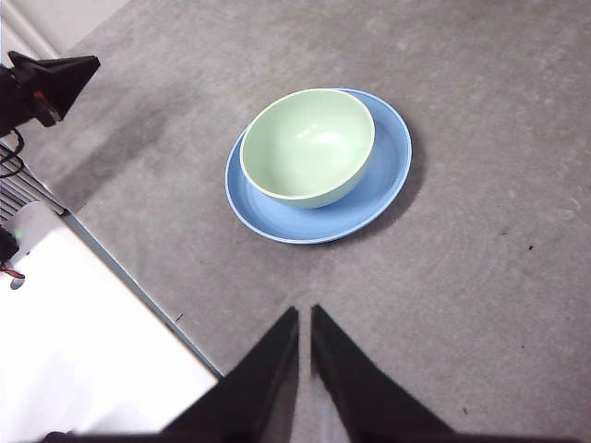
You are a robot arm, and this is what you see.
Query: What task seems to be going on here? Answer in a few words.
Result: Stacking or unstacking dishes
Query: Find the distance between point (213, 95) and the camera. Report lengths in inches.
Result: around 22.1 inches
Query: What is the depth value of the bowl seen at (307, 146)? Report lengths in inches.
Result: around 18.0 inches
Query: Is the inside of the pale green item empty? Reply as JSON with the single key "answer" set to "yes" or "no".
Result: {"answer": "yes"}
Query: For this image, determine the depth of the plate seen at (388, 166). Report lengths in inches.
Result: around 16.7 inches
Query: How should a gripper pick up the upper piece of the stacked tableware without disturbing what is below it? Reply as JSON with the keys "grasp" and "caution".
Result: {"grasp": "pinch the rim of the bowl with one finger inside and one outside, then lift straight up", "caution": "keep the fingers clear of the plate and avoid pushing the bowl sideways"}
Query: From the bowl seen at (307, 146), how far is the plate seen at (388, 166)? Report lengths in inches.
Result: around 3.6 inches
